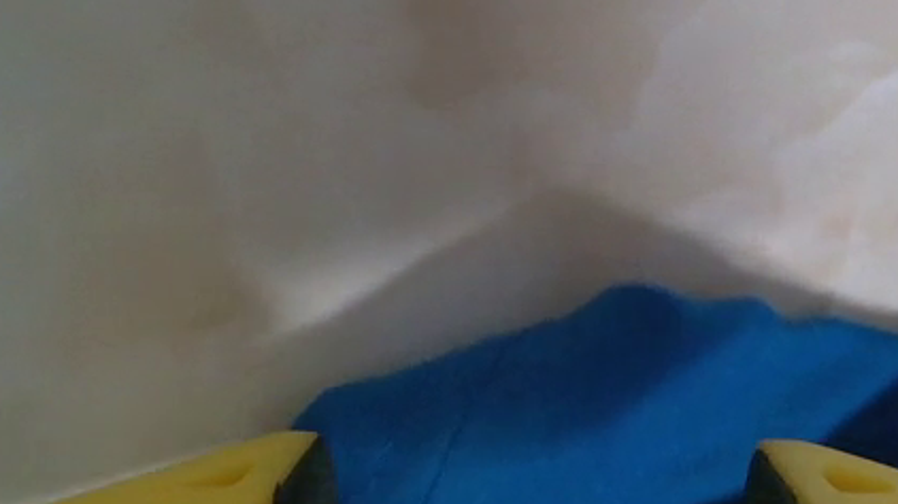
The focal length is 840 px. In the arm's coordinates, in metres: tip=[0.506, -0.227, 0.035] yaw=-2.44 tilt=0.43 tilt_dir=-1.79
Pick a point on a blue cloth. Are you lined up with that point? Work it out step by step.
Blue cloth: at (539, 483)
Going straight down, the gripper lands at: (509, 431)
Gap right in the picture ≈ 0.004 m
Gap up in the picture ≈ -0.007 m
Picture right, in the arm's axes = (cos(yaw), sin(yaw)) = (cos(-2.44), sin(-2.44)) = (-0.764, -0.645)
Picture up, in the arm's axes = (-sin(yaw), cos(yaw)) = (0.645, -0.764)
Move = gap right × picture right + gap up × picture up = 0.004 × (-0.764, -0.645) + (-0.007) × (0.645, -0.764) = (-0.008, 0.003) m
New position = tip + move = (0.506, -0.227) + (-0.008, 0.003) = (0.498, -0.224) m
Distance to move = √((-0.008)² + 0.003²) = 0.009 m
Lined up (within 0.02 m)? 0.009 < 0.02, so yes
